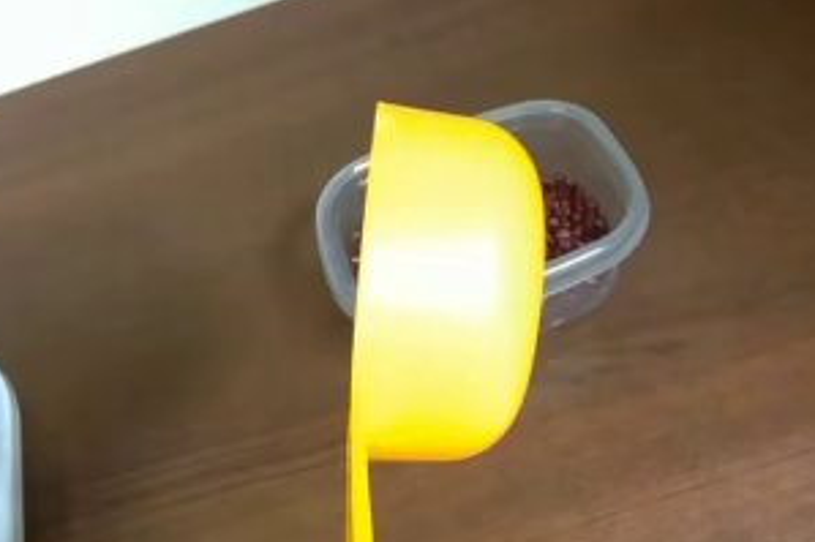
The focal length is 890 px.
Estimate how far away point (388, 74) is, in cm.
63.7
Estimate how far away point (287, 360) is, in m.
0.505
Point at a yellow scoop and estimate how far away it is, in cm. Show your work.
Location: (453, 249)
Endpoints: (353, 361), (527, 377)
Size in pixels = √((527 − 353)² + (377 − 361)²) = 175 px
Actual size ≈ 2.5 cm
Depth = focal length × actual size / size in pixels = 890 × 2.5 / 175 = 12.7 cm
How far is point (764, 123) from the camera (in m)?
0.541
